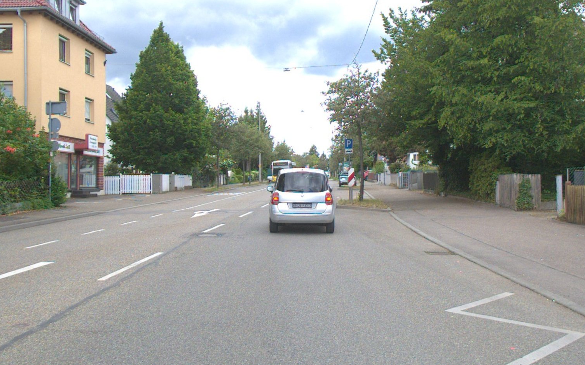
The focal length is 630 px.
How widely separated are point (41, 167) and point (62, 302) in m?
18.8

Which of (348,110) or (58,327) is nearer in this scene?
(58,327)

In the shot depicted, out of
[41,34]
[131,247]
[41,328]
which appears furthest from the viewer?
[41,34]

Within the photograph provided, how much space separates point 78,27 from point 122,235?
2553 centimetres

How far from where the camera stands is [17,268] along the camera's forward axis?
35.0ft

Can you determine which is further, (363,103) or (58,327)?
(363,103)

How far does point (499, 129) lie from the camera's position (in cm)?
2286

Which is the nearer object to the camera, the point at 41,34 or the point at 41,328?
the point at 41,328

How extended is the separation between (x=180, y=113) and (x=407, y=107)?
29029 millimetres

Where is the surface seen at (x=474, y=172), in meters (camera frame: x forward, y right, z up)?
(26.17, 7.63, 0.39)

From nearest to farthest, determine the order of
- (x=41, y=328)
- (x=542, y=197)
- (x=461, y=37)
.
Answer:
(x=41, y=328)
(x=542, y=197)
(x=461, y=37)

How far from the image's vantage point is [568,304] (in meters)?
7.35

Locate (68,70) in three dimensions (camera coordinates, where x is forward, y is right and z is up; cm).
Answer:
(3515, -1248, 597)

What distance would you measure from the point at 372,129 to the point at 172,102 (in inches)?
940

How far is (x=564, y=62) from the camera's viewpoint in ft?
70.6

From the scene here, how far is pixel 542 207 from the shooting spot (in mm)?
21274

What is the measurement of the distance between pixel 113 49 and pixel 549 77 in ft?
94.9

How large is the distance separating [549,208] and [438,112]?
7.76 meters

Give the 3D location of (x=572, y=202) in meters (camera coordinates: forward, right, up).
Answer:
(17.29, 7.77, -0.54)

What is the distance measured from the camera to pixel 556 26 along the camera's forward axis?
68.3ft

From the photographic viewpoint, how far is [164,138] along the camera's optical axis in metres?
47.2

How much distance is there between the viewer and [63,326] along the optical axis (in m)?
6.49

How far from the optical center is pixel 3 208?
881 inches
